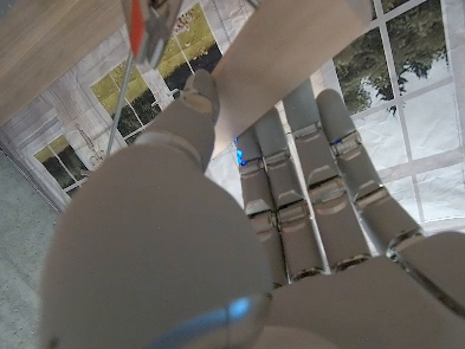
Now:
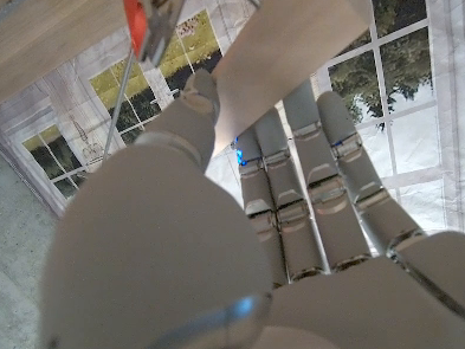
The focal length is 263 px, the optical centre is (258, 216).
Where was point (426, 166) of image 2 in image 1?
[444, 149]
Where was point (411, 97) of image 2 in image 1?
[424, 75]
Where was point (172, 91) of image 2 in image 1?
[171, 91]
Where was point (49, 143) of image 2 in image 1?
[58, 154]
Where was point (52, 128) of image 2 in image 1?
[60, 138]
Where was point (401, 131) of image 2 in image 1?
[415, 114]
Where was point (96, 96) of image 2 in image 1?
[98, 103]
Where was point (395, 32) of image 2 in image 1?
[403, 5]
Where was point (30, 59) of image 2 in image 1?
[30, 71]
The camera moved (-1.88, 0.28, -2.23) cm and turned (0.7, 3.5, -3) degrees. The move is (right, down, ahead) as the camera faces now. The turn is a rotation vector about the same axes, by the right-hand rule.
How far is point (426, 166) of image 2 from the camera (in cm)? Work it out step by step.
Match in image 1: (444, 149)
Lens distortion: small, but non-square pixels can throw off triangulation
Estimated depth ≈ 53.6 cm
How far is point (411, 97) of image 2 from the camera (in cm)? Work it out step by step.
Match in image 1: (424, 75)
Lens distortion: small, but non-square pixels can throw off triangulation
Estimated depth ≈ 48.8 cm
